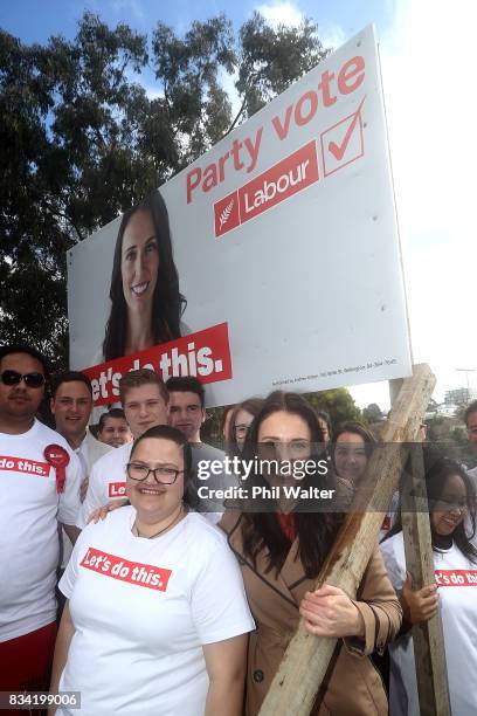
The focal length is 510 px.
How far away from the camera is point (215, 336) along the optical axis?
8.59 ft

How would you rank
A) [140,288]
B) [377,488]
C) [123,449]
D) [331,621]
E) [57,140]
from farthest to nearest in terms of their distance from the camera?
[57,140], [140,288], [123,449], [377,488], [331,621]

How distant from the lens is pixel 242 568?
171cm

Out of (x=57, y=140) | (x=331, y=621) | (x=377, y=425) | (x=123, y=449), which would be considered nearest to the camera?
(x=331, y=621)

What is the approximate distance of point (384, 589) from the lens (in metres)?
1.58

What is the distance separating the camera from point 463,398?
251 cm

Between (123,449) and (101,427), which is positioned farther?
(101,427)

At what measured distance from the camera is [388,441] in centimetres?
172

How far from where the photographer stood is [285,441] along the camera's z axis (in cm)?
180

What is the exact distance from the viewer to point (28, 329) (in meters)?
6.79

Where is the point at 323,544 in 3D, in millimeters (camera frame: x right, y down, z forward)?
(278, 612, 1682)

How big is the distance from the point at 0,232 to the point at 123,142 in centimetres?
273

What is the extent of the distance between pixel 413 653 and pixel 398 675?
0.18 m

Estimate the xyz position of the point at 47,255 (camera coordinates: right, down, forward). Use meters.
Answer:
(-2.80, -1.50, 7.50)

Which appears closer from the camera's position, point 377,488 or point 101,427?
point 377,488

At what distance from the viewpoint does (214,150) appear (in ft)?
9.11

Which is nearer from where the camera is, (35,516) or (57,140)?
(35,516)

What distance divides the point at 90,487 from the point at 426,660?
159 cm

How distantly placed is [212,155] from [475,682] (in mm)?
2683

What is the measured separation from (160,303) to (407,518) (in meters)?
1.90

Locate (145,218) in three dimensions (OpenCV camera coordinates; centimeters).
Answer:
(-59, -89, 326)

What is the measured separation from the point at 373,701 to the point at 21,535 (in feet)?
4.96

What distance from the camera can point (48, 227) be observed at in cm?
750
